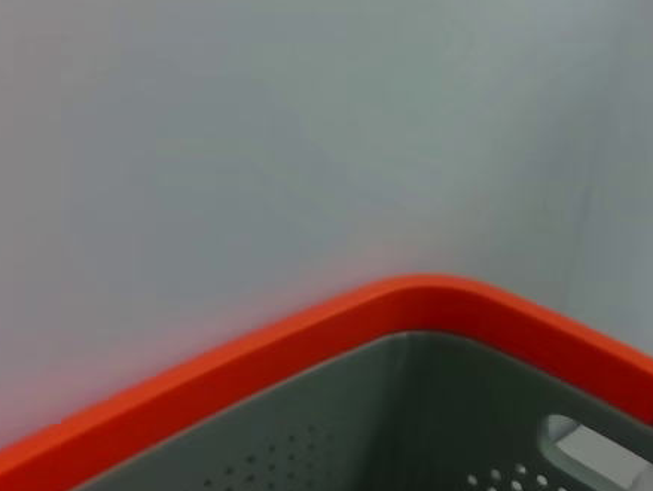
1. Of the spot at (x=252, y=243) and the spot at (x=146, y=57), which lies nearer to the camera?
The spot at (x=146, y=57).
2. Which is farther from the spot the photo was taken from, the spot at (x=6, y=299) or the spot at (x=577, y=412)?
The spot at (x=577, y=412).
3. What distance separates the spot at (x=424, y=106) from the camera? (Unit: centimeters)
36.0 cm.
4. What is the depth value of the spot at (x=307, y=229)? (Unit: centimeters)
34.4 cm.
